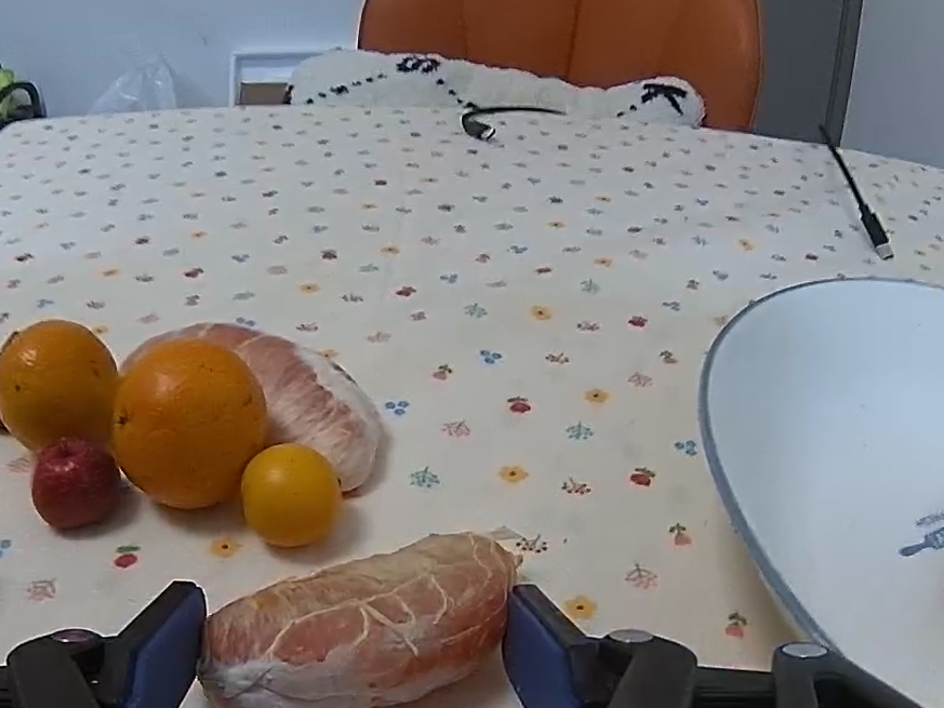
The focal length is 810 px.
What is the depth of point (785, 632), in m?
0.169
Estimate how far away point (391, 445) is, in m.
0.232
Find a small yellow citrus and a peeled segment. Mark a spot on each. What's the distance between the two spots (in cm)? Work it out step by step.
Small yellow citrus: at (289, 491), depth ≈ 19.0 cm
Peeled segment: at (355, 637), depth ≈ 12.5 cm
Offset across the image ≈ 2.3 cm
Depth offset = 19.0 - 12.5 = 6.5 cm
Distance = √(offset across the image² + depth offset²) = √(2.3² + 6.5²) = 6.9 cm
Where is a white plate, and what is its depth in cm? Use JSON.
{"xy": [872, 417], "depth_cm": 21.6}
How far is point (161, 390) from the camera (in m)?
0.195
